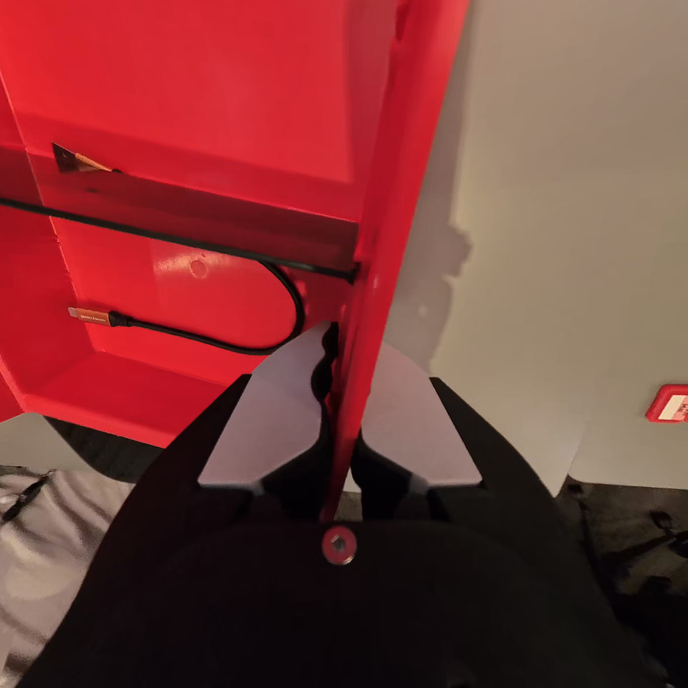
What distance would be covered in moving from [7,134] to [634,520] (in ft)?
6.827

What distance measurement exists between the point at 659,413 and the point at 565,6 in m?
0.271

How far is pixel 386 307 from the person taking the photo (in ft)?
0.203

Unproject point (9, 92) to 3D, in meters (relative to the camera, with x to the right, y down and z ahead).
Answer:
(-0.156, -0.117, 0.135)

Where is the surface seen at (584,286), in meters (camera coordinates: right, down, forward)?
(0.134, -0.032, 0.160)

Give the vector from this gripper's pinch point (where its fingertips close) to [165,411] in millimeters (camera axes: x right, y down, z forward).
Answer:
(-118, 52, 47)

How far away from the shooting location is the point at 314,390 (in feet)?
0.302

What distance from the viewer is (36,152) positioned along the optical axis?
0.145m

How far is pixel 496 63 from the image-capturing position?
0.119m

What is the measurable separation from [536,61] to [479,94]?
0.022 meters

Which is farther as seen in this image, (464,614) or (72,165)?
(72,165)

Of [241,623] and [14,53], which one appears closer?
[241,623]

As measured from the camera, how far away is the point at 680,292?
6.82 inches

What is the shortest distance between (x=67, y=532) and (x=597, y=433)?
62.3 centimetres

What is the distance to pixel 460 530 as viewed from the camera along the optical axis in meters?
0.052

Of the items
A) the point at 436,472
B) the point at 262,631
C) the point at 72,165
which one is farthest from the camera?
the point at 72,165

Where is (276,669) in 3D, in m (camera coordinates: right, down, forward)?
(-0.009, 0.043, 0.038)

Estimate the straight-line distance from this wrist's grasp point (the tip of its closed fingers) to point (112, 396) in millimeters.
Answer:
167

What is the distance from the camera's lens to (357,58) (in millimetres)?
114

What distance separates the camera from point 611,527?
1346 mm

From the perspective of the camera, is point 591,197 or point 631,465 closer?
point 591,197

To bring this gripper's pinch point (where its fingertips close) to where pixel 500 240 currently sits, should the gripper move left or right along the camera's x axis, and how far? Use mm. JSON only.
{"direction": "right", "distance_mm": 85}

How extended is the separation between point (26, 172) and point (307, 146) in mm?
125

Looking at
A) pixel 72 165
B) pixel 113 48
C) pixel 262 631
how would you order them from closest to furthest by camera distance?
pixel 262 631 → pixel 113 48 → pixel 72 165

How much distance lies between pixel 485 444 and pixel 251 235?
0.329 ft

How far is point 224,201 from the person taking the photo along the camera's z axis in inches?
5.26

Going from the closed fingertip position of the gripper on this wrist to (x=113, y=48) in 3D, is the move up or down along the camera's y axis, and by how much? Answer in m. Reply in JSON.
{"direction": "up", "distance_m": 0.118}
